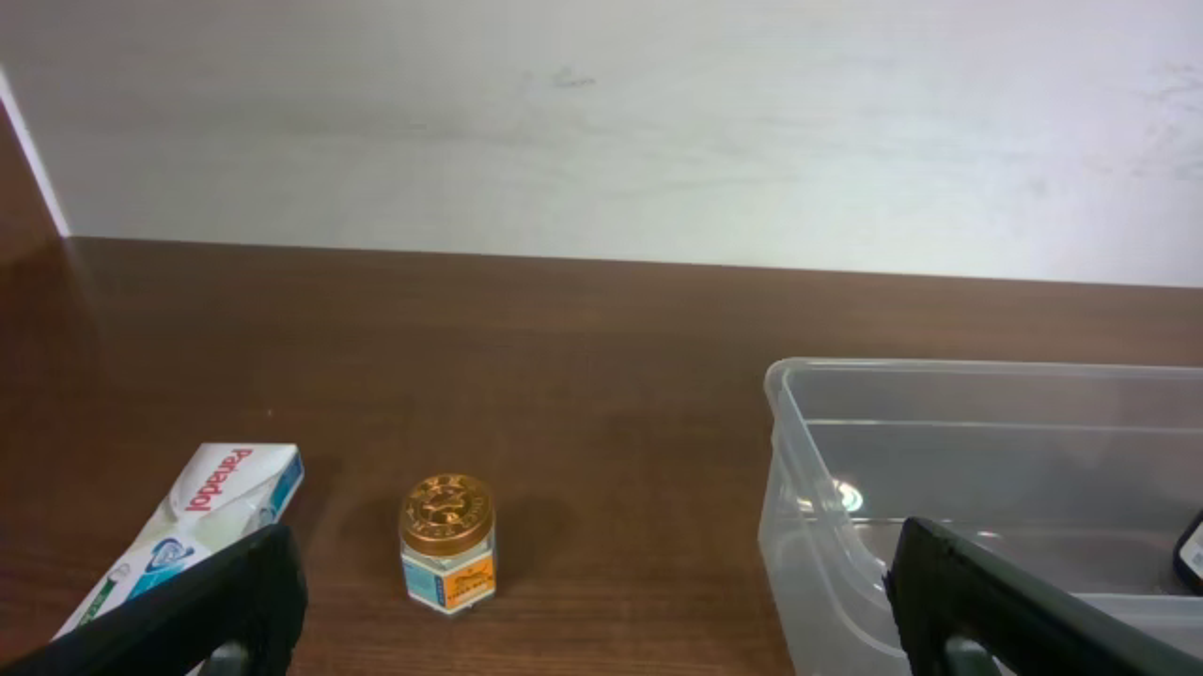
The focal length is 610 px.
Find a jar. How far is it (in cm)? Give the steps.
Pixel: (448, 562)
Edges: (444, 474), (449, 612)
Span in pixels = √((449 − 444)² + (612 − 474)²) = 138 px
True span ≈ 6.0 cm
Distance from the camera = focal length × true span ÷ span in pixels = 610 × 6.0 ÷ 138 = 26.5 cm
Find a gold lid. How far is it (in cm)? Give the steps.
Pixel: (448, 500)
Edges: (401, 515), (493, 515)
Span in pixels = 493 − 401 = 92 px
True span ≈ 3.9 cm
Distance from the camera = focal length × true span ÷ span in pixels = 610 × 3.9 ÷ 92 = 25.9 cm
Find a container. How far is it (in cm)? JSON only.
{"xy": [1042, 453], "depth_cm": 30.8}
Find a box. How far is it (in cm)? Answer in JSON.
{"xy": [228, 498], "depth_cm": 28.3}
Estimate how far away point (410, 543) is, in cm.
25.5
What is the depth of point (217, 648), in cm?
7.5
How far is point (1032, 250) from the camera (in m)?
0.620
